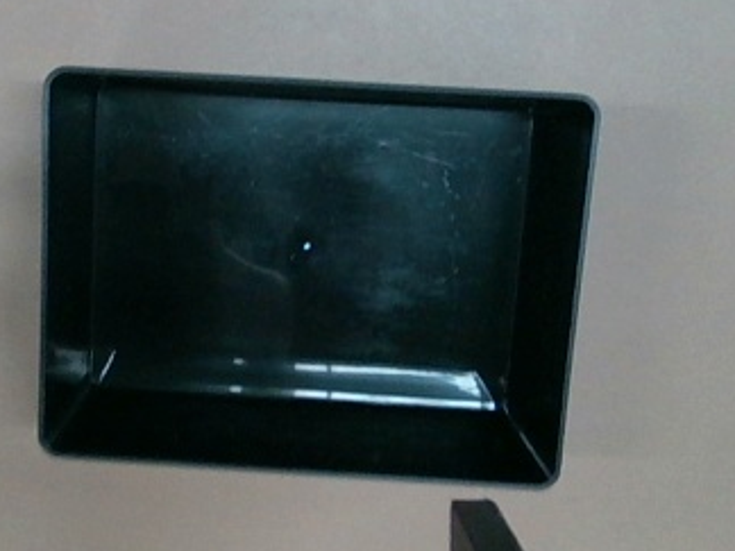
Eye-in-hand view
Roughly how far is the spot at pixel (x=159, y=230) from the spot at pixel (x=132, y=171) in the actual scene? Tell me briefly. Looks like 4.6 cm.
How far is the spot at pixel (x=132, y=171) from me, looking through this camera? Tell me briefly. It's 59.9 cm away.
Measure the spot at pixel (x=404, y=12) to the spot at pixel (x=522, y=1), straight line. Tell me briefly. Best guess: 7.9 cm.
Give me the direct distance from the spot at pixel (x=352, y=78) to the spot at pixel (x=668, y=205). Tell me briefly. My estimate is 23.6 cm.
